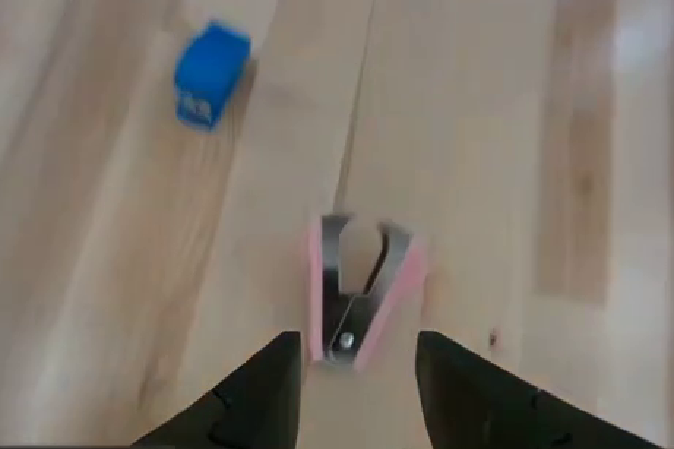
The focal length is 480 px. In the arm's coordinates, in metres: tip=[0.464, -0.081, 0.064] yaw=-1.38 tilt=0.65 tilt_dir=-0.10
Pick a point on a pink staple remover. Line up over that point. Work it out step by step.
Pink staple remover: at (347, 313)
Where the gripper would land: (305, 369)
Offset right in the picture ≈ 0.013 m
Offset up in the picture ≈ 0.020 m
Picture right, in the arm's axes = (cos(yaw), sin(yaw)) = (cos(-1.38), sin(-1.38)) = (0.190, -0.982)
Picture up, in the arm's axes = (-sin(yaw), cos(yaw)) = (0.982, 0.190)
Move = offset right * picture right + offset up * picture up = 0.013 * (0.190, -0.982) + 0.020 * (0.982, 0.190) = (0.022, -0.009) m
Target = tip + move = (0.464, -0.081) + (0.022, -0.009) = (0.486, -0.090) m
Distance to move = sqrt(0.022^2 + (-0.009)^2) = 0.024 m
Lined up before moving (within 0.02 m)? 0.024 >= 0.02, so no
